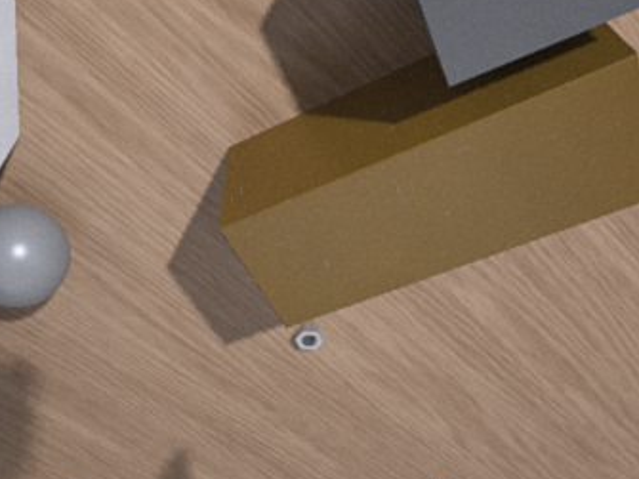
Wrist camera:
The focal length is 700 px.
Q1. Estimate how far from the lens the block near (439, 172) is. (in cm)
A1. 18.8 centimeters

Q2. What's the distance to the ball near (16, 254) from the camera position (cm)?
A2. 21.8 centimeters

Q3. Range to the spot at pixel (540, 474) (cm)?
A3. 34.9 centimeters

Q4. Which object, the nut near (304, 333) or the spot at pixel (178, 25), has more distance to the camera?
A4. The nut near (304, 333)

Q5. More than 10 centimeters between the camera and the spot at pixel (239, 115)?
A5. Yes

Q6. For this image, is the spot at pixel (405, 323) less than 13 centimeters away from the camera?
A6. No

